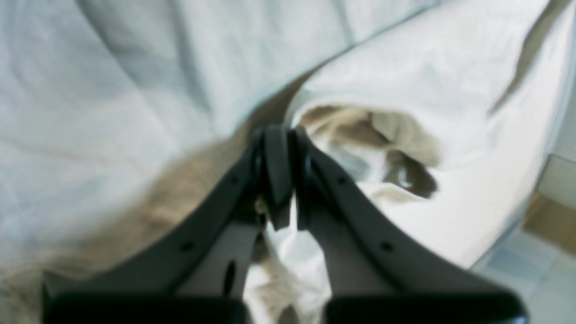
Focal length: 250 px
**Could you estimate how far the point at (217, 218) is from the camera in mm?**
Depth: 68mm.

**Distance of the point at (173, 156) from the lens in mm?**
Depth: 114mm.

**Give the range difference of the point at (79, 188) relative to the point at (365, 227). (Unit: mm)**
By about 38mm.

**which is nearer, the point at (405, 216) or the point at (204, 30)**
That would be the point at (204, 30).

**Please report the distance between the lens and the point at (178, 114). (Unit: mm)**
It's roughly 109mm from the lens.

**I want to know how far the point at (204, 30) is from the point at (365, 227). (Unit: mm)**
I get 98mm.

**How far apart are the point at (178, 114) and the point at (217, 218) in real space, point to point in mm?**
Close to 62mm.

